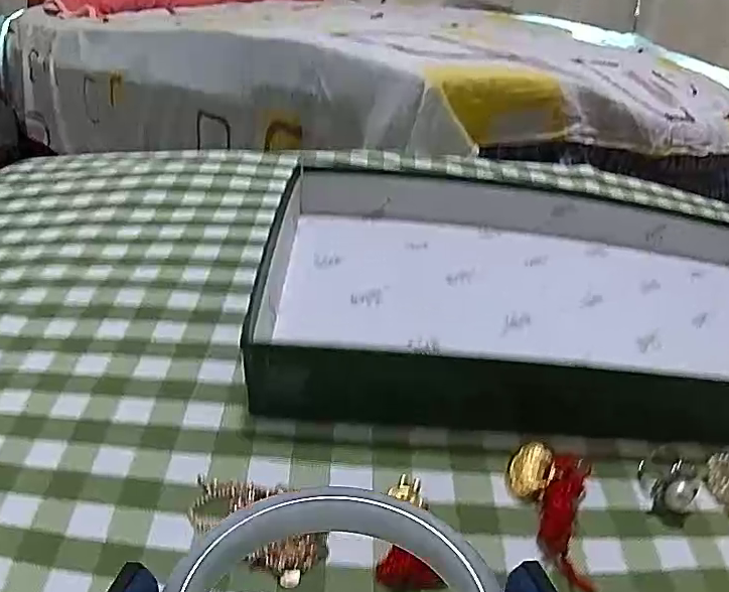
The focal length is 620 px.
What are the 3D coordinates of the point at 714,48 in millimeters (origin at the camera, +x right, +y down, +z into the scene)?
(993, -759, 1487)

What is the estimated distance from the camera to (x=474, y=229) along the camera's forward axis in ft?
1.33

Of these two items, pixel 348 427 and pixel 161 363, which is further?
pixel 161 363

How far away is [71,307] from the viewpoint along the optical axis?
0.29m

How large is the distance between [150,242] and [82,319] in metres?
0.09

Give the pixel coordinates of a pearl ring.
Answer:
[672, 478]

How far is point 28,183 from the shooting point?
0.46m

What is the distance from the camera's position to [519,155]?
0.69 m

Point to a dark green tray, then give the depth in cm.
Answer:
(546,398), 22.4 cm

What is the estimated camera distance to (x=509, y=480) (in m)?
0.21

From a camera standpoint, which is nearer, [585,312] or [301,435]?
[301,435]

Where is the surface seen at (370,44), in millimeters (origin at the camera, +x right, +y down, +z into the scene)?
(10, -323, 748)

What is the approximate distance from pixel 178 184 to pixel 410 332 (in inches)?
9.69

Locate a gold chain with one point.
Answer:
(234, 498)

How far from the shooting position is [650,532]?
19.3 centimetres

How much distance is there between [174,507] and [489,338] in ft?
0.55

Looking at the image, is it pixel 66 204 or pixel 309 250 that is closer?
pixel 309 250

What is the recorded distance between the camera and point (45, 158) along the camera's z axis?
0.60 meters

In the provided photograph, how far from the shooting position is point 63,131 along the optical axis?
146.3 cm

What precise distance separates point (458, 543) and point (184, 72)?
95.6 cm
